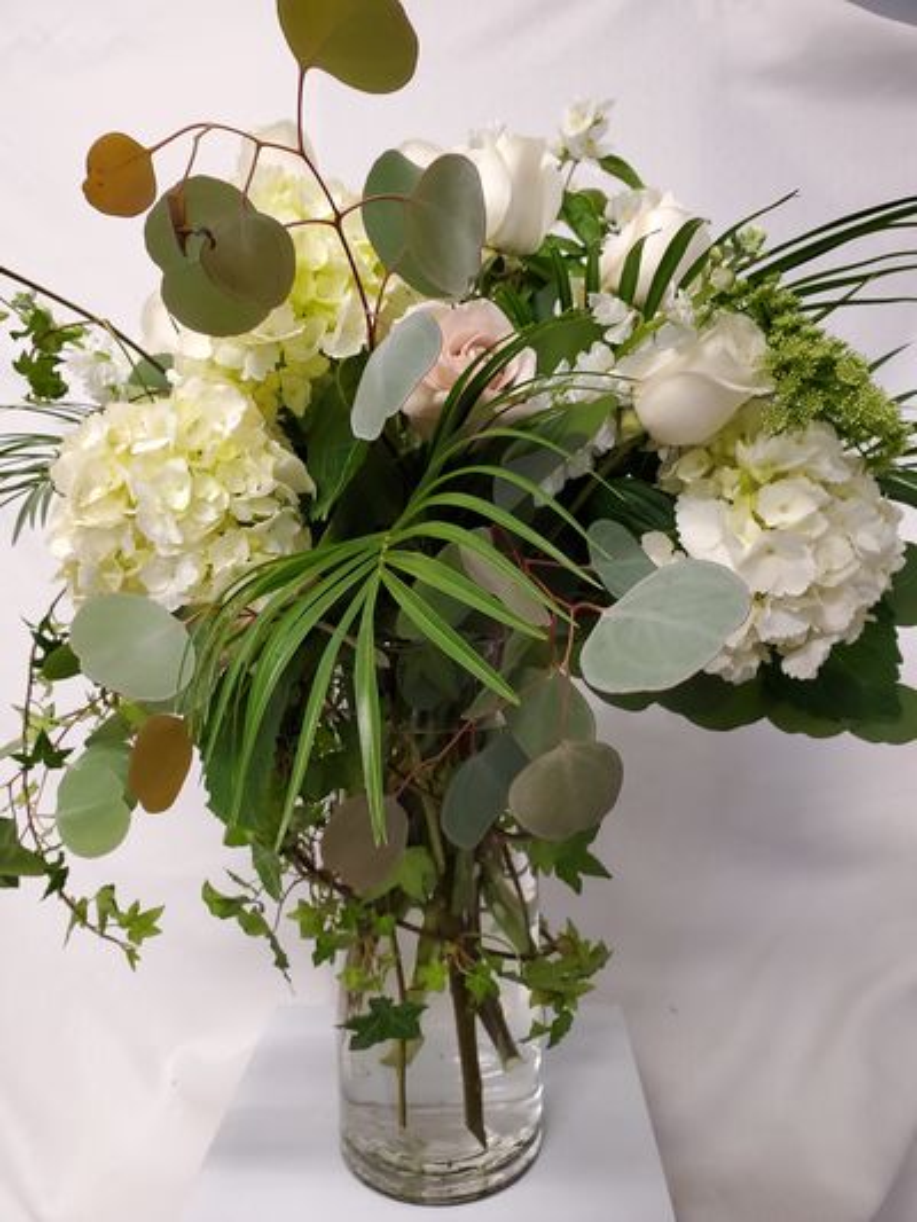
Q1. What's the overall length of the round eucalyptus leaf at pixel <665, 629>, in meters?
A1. 0.083 meters

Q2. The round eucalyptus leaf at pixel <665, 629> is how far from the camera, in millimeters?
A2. 887 millimeters

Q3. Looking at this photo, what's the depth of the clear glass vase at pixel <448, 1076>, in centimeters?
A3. 121.7 centimeters

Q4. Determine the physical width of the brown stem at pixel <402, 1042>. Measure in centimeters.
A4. 0.4 centimeters

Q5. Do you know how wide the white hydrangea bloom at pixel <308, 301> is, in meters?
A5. 0.133 meters

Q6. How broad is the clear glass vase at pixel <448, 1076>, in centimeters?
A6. 13.0 centimeters

